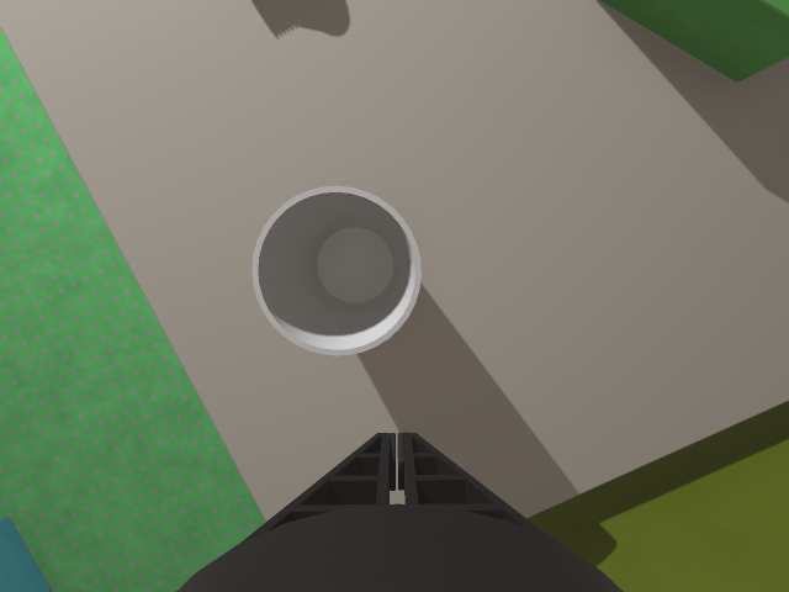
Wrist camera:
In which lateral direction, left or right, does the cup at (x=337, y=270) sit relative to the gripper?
left
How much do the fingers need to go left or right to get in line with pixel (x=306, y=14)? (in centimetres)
6.0 cm to the left
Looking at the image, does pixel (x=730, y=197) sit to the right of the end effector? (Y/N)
Y
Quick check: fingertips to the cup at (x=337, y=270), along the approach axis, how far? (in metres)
~0.199 m
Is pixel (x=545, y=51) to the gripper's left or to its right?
right
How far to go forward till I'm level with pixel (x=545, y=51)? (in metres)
~0.208 m
